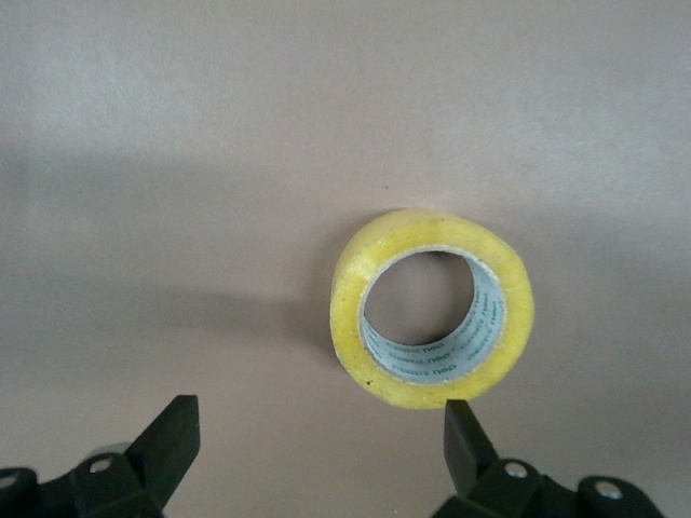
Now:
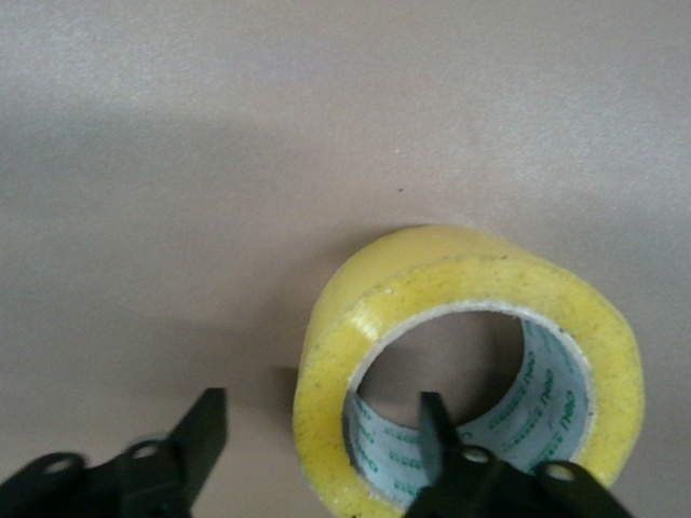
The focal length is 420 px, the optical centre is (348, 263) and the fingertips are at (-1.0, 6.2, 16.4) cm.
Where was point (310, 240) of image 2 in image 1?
[332, 221]
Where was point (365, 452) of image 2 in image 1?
[373, 346]
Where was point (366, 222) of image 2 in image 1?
[366, 209]
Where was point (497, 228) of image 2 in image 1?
[449, 207]
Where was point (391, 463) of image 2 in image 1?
[390, 357]
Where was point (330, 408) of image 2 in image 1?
[351, 313]
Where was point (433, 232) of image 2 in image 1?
[406, 210]
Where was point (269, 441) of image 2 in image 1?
[305, 357]
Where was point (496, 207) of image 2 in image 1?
[447, 194]
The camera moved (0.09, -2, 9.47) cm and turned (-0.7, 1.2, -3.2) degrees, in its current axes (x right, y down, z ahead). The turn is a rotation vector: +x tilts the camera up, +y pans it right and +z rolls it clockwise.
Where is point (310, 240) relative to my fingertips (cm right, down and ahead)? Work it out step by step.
Match in image 1: (332, 221)
Lens distortion: small
Without the rotation = (332, 221) rotated by (0.7, -1.2, 3.2) degrees = (326, 215)
Disparity in y = 215 - 240 = -25 px
Pixels from centre = 215 - 263 = -48 px
Depth = (focal length * move down - pixels from centre * move ahead) / disparity = (420 * (-2) - (-48) * 9.47) / (-25) = (-840 - (-454.56)) / (-25) = -385.44 / (-25) = 15.4 cm
Right of the camera = (x - centre x) * depth / focal length = (310 - 348) * 15.4 / 420 = -1.4 cm
Down from the camera = (y - centre y) * depth / focal length = (240 - 263) * 15.4 / 420 = -0.8 cm
Offset = (right, down, depth) - fingertips = (-1.4, -0.8, 15.4) - (-1.0, 6.2, 16.4) = (-0.4, -7.0, -1.0) cm
Would the fingertips close on that exact spot? no
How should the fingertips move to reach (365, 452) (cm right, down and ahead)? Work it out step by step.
Match in image 1: (373, 346)
Lens distortion: small
Without the rotation = (373, 346) rotated by (0.7, -1.2, 3.2) degrees = (360, 342)
Disparity in y = 342 - 452 = -110 px
Pixels from centre = 342 - 263 = 79 px
Depth = (focal length * move down - pixels from centre * move ahead) / disparity = (420 * (-2) - 79 * 9.47) / (-110) = (-840 - 748.13) / (-110) = -1588.13 / (-110) = 14.4 cm
Right of the camera = (x - centre x) * depth / focal length = (365 - 348) * 14.4 / 420 = 0.6 cm
Down from the camera = (y - centre y) * depth / focal length = (452 - 263) * 14.4 / 420 = 6.5 cm
Offset = (right, down, depth) - fingertips = (0.6, 6.5, 14.4) - (-1.0, 6.2, 16.4) = (1.6, 0.3, -2.0) cm
Would the fingertips close on that exact spot? yes
